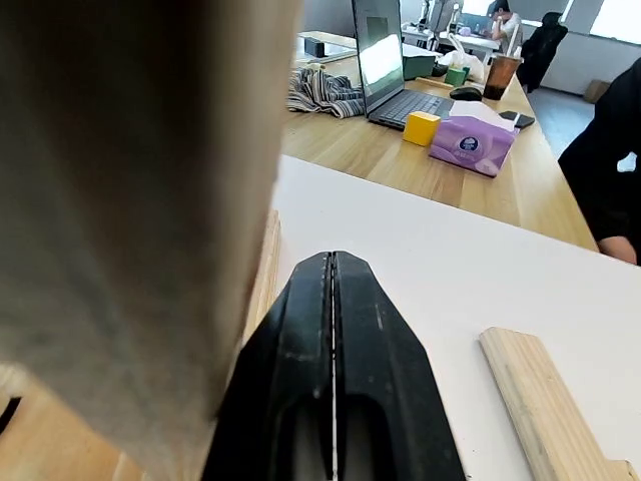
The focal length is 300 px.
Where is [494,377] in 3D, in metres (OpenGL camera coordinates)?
(0.119, -0.090, -0.216)

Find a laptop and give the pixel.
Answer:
(386, 81)

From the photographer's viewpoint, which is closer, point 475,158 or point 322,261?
point 322,261

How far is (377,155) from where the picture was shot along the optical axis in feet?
1.783

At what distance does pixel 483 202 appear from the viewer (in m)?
0.447

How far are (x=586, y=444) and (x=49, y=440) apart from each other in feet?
0.940

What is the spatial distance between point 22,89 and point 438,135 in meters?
0.575

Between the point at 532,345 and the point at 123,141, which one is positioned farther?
the point at 532,345

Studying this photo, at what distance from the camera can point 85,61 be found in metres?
0.040

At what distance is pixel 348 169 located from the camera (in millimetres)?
486

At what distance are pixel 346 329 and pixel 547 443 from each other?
182 mm

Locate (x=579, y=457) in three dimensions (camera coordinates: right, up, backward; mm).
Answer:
(136, -112, -161)

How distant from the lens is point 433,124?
0.567m

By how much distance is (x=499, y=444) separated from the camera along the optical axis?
0.180 metres

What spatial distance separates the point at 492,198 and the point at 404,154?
0.578 feet

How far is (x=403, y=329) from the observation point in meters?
0.067

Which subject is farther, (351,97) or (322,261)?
(351,97)

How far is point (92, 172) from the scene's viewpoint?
0.152 feet
